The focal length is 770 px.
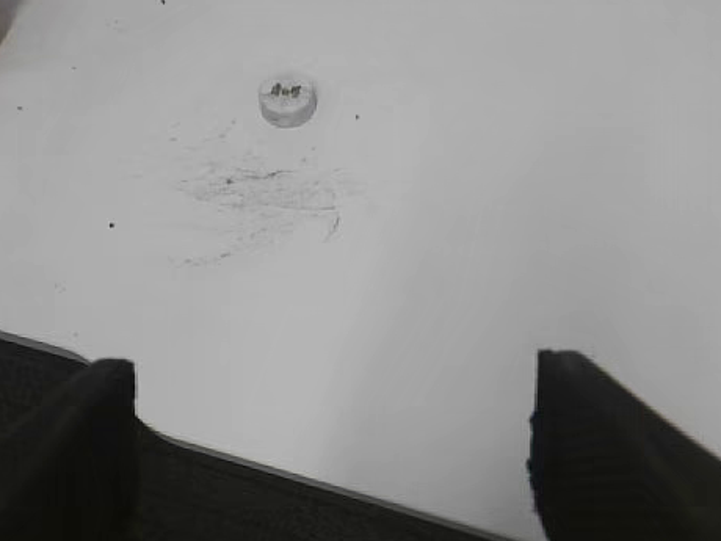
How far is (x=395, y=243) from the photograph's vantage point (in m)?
0.374

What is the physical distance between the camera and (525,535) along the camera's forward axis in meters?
0.318

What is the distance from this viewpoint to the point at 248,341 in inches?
13.82

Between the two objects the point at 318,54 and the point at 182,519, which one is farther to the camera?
the point at 182,519

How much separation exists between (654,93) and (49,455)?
39.8 cm

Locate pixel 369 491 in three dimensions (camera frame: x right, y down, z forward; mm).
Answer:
(4, 92, 324)

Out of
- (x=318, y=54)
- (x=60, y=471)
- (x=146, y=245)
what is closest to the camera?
(x=60, y=471)

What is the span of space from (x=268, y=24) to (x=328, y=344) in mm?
197

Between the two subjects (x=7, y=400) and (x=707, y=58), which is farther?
(x=7, y=400)

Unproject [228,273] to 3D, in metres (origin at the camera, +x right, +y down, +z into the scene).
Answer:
(-0.063, 0.001, 0.366)

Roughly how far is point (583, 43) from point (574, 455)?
0.373 meters

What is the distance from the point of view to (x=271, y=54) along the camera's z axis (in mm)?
427

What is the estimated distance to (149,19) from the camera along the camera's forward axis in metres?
0.437

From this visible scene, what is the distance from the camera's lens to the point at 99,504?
0.103 metres

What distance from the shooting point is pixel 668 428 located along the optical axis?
0.314 ft

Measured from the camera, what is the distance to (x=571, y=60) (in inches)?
16.76

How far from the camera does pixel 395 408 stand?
339 millimetres

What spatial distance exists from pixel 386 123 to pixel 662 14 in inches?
6.91

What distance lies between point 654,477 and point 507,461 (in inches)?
10.00

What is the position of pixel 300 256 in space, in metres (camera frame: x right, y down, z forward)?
(-0.029, -0.007, 0.371)

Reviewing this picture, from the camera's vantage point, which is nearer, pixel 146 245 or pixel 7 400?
pixel 146 245

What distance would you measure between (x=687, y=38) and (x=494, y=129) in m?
0.128

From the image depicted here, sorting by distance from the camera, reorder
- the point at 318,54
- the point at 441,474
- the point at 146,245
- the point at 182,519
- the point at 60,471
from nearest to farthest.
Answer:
the point at 60,471 → the point at 441,474 → the point at 146,245 → the point at 318,54 → the point at 182,519
